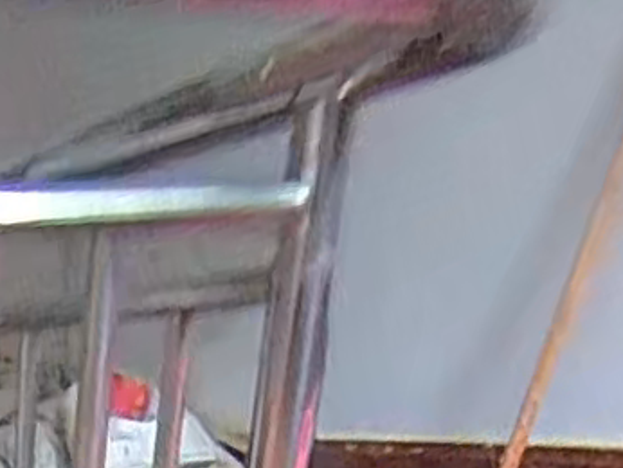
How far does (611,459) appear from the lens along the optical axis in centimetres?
203.3

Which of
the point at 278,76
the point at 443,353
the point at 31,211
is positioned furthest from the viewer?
the point at 443,353

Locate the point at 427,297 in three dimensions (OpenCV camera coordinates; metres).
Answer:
(0.215, 0.119, 2.004)

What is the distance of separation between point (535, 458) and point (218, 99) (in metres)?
1.538

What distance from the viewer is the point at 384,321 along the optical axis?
78.07 inches

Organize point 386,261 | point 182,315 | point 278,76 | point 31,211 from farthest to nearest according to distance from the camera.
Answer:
point 386,261 > point 182,315 > point 278,76 > point 31,211

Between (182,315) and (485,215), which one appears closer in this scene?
(182,315)

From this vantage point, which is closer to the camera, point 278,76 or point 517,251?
point 278,76

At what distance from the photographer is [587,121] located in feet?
6.395

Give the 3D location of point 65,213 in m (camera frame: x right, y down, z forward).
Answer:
(-0.145, -0.012, 0.626)

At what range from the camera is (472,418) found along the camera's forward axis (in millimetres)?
2226

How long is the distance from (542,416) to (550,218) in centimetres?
37.5

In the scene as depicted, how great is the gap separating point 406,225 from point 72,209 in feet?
4.200

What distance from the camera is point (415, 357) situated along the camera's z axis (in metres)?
2.070

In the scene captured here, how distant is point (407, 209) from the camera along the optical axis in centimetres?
185.3

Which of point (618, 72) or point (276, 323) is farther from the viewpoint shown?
point (618, 72)

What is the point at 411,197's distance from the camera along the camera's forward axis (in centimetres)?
183.5

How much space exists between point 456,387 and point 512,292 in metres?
0.225

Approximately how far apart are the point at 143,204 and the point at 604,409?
4.708 feet

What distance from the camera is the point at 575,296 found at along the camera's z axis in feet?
6.192

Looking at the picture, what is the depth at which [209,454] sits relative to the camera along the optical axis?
108.92 inches

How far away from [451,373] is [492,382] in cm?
11.7

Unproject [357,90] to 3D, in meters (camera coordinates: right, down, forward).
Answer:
(0.029, -0.091, 0.685)
